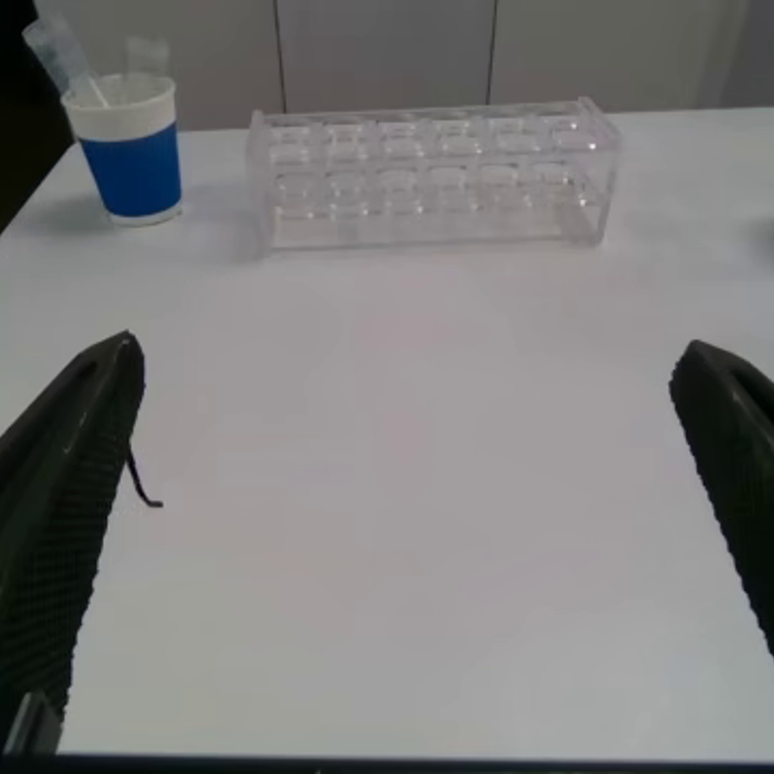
> Would a ruler show the blue-and-white paper cup as wider than 34 millimetres? True or false?
true
> How far back from the lens is the blue-and-white paper cup? Report lengths in millimeters. Tell me briefly.
Looks like 471 millimetres.
> Whats the length of the blue-and-white paper cup
Report lengths in millimeters. Tell me briefly.
around 106 millimetres
